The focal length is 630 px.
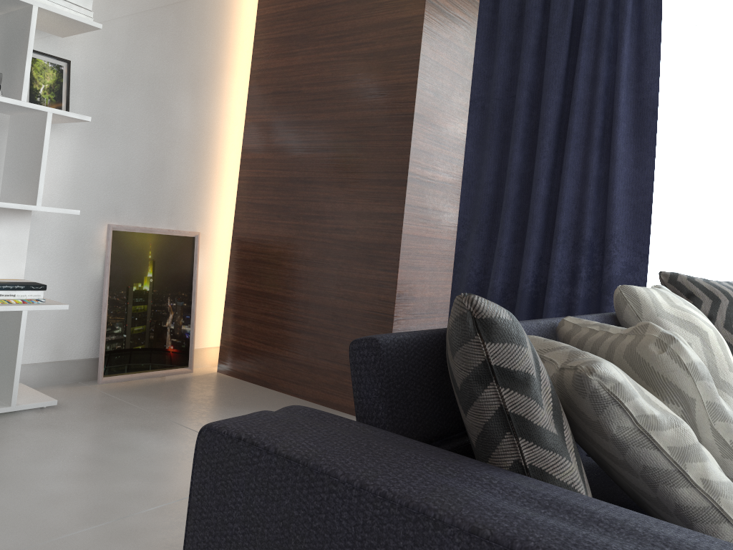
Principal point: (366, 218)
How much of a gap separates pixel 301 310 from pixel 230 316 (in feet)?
1.58

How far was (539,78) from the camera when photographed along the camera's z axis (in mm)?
4094

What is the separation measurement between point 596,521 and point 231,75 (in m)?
3.08

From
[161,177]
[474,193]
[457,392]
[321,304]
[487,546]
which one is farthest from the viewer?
[474,193]

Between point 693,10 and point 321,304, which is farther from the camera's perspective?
point 693,10

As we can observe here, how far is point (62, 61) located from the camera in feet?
8.57

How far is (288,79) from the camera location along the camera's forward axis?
3.09 meters

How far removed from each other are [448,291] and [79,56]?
1.92m

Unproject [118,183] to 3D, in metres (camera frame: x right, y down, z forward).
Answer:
(-1.12, -0.16, 2.85)

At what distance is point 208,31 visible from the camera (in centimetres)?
319

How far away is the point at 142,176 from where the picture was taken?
2.94 meters

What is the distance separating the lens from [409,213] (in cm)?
264

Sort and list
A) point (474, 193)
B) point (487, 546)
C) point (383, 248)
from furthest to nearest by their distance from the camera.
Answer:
point (474, 193) → point (383, 248) → point (487, 546)

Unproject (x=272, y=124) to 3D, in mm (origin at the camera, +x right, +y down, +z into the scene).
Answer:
(-466, -467, 3132)

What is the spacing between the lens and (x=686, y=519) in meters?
0.84

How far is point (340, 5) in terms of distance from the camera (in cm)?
293

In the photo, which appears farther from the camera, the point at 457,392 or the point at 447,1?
the point at 447,1

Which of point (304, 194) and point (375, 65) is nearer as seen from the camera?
point (375, 65)

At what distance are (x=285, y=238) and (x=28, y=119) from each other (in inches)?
46.6

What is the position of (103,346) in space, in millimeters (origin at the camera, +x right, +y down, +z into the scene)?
(-1152, 559, 2769)

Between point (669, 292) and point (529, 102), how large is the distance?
7.82ft

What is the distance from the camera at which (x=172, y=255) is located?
309 centimetres

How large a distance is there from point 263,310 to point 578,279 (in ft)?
6.25
